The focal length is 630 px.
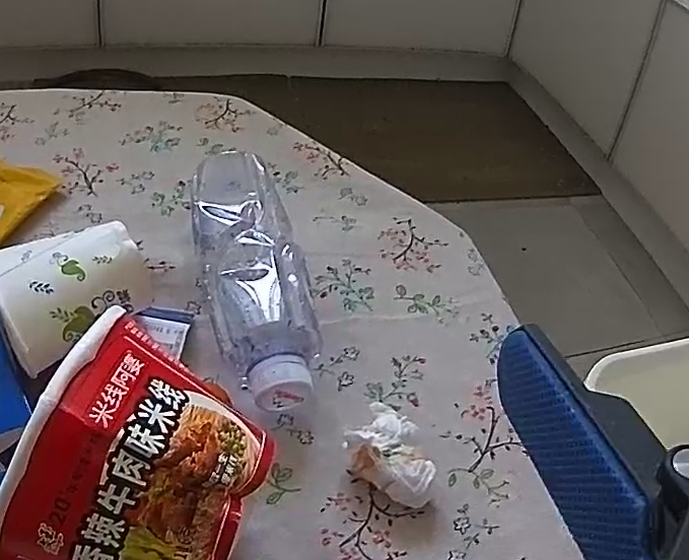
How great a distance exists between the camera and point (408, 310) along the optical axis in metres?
0.412

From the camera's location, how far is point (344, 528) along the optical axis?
295mm

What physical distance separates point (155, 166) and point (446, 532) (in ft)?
1.123

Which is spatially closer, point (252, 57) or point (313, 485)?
point (313, 485)

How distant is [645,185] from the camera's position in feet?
2.833

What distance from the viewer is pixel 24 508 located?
0.186m

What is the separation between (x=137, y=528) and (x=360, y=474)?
0.137 meters

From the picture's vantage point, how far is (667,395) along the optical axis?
1.410ft

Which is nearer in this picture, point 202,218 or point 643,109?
point 202,218

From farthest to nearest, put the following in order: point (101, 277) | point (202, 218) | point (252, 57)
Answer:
point (252, 57)
point (202, 218)
point (101, 277)

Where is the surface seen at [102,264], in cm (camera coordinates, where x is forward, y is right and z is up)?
(30.5, -12.3, 0.6)

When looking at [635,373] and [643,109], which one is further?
[643,109]

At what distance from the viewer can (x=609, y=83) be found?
91.2cm

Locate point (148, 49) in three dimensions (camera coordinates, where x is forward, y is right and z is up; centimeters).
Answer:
(102.6, -34.7, 40.9)

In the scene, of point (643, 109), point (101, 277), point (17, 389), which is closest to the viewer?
point (17, 389)

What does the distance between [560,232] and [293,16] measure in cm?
59.0

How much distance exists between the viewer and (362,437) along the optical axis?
0.309 metres

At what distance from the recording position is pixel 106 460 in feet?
0.651

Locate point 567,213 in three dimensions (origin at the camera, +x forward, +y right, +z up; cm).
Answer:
(97.0, 36.4, 9.5)

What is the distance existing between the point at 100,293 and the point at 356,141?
2.543ft

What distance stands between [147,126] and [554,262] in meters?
0.615

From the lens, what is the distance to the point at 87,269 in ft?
0.986

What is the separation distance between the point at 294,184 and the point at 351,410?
21.0 cm
